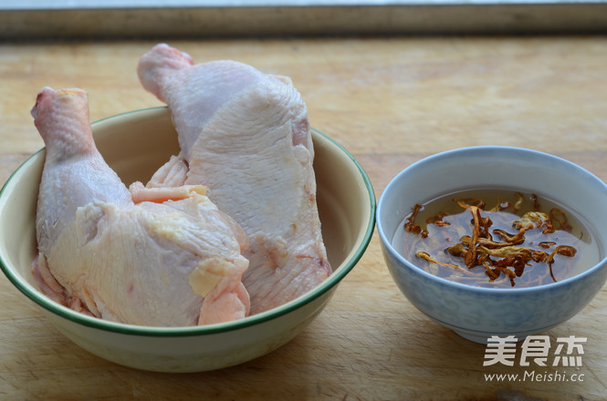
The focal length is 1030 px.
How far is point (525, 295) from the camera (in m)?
0.496
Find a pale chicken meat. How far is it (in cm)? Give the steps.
Location: (245, 164)
Edges: (163, 44), (309, 290)
Size in the image = √((309 − 163)² + (290 − 44)²) = 286 px
Physical size ≈ 16.0 cm
Distance from the camera = focal length × physical size / size in the image = 1030 × 16.0 / 286 = 57.6 cm
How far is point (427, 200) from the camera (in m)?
0.588
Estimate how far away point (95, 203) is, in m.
0.535
